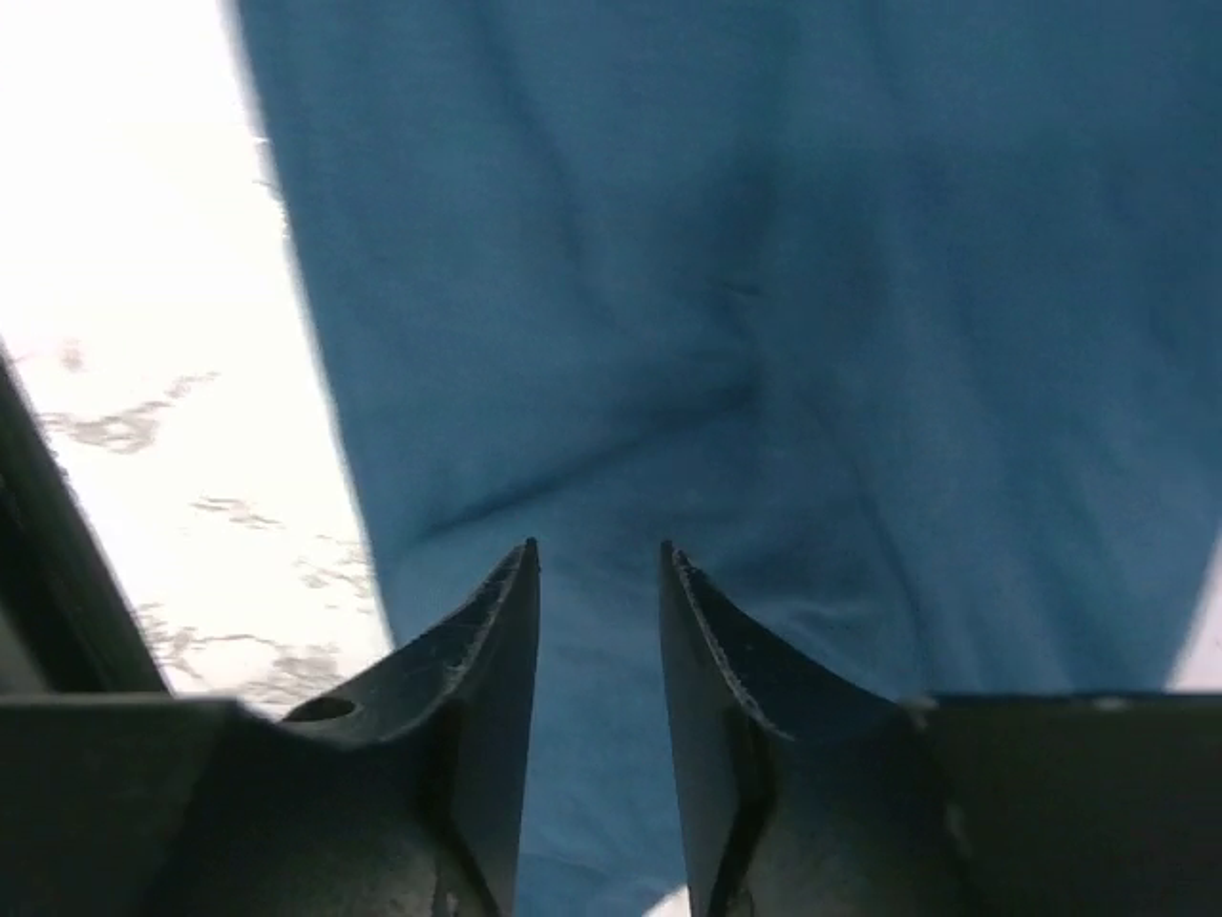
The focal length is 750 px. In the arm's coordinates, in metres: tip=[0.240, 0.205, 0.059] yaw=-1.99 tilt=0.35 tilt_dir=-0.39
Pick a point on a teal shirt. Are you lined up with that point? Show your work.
Teal shirt: at (764, 287)
Going straight down, the gripper lands at: (600, 456)
Offset right in the image ≈ 0.036 m
Offset up in the image ≈ 0.044 m
Image right, in the arm's axes = (cos(yaw), sin(yaw)) = (cos(-1.99), sin(-1.99)) = (-0.407, -0.913)
Image up, in the arm's axes = (-sin(yaw), cos(yaw)) = (0.913, -0.407)
Move = offset right · image right + offset up · image up = 0.036 · (-0.407, -0.913) + 0.044 · (0.913, -0.407) = (0.026, -0.051) m
Target = tip + move = (0.240, 0.205) + (0.026, -0.051) = (0.266, 0.154) m
Length of the move = √(0.026² + (-0.051)²) = 0.057 m
Lined up (within 0.02 m)? 0.057 ≥ 0.02, so no
